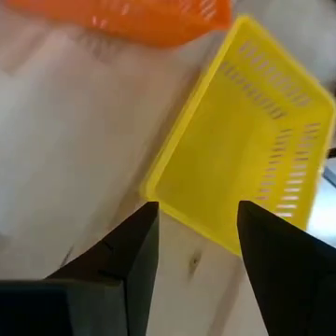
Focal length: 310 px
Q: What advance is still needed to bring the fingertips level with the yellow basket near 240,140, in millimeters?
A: About 162mm.
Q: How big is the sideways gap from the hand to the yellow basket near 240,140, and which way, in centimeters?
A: I'd say 4cm to the right.
